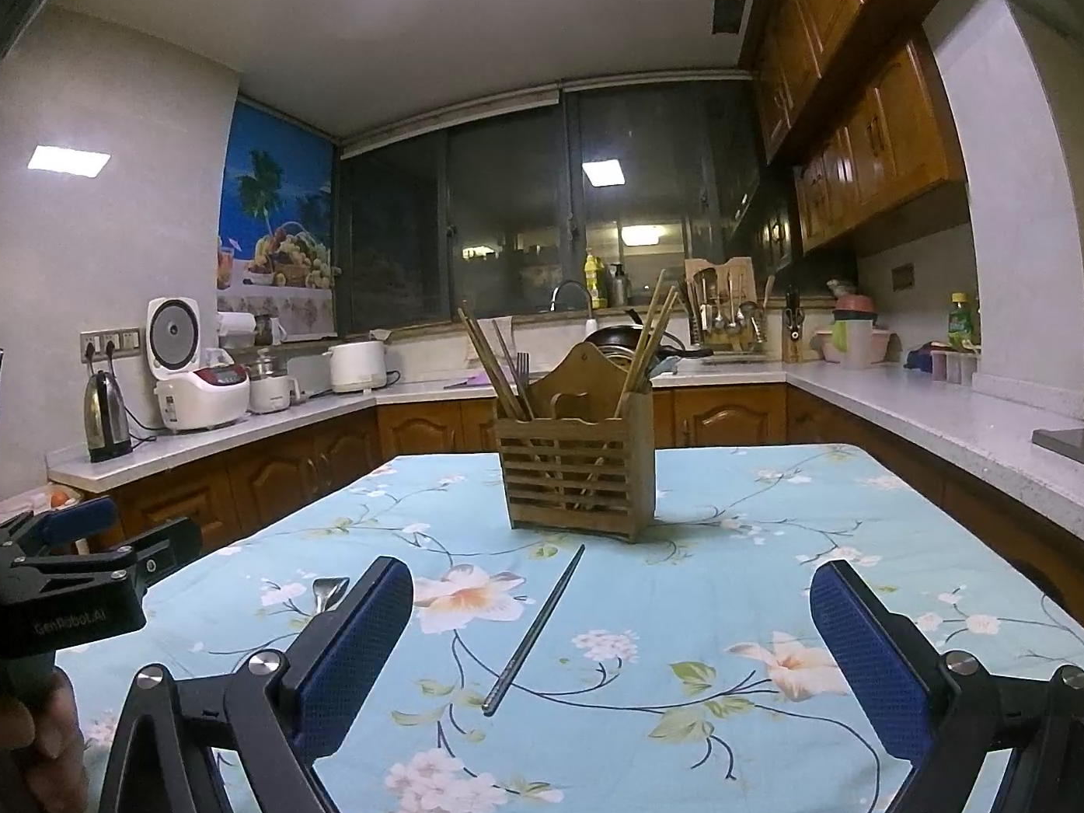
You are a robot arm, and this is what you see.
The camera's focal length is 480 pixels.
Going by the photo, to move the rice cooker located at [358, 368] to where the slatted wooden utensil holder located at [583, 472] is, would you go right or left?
Right.
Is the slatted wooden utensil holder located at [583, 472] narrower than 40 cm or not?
Yes.
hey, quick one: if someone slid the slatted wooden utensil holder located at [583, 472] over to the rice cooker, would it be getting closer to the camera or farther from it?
Farther.
